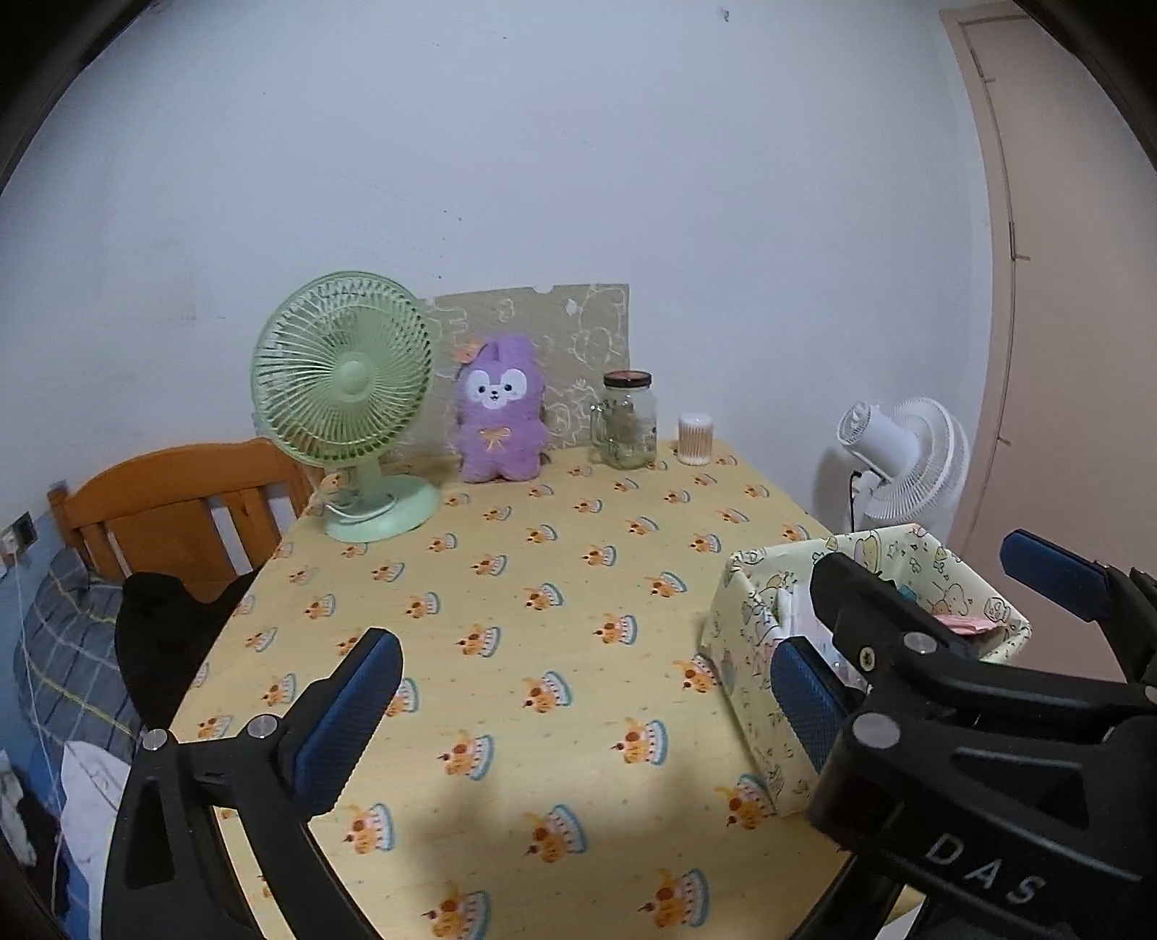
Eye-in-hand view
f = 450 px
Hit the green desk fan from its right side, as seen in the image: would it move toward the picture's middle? No
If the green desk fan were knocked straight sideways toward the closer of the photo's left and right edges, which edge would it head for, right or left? Left
